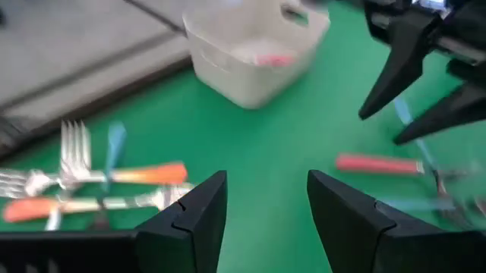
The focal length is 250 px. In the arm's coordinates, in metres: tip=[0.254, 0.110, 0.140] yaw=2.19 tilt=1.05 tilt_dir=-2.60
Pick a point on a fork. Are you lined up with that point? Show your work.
Fork: pixel (24, 209)
Going straight down, the gripper lands at: (237, 263)
Gap right in the picture ~ -0.200 m
Gap up in the picture ~ 0.040 m
Picture right, in the arm's axes = (cos(yaw), sin(yaw)) = (cos(2.19), sin(2.19)) = (-0.580, 0.814)
Picture up, in the arm's axes = (-sin(yaw), cos(yaw)) = (-0.814, -0.580)
Move = gap right * picture right + gap up * picture up = -0.200 * (-0.580, 0.814) + 0.040 * (-0.814, -0.580) = (0.083, -0.186) m
Goal = tip + move = (0.254, 0.110) + (0.083, -0.186) = (0.337, -0.076) m
Length of the move = sqrt(0.083**2 + (-0.186)**2) = 0.204 m
Lined up (within 0.02 m)? 0.204 >= 0.02, so no
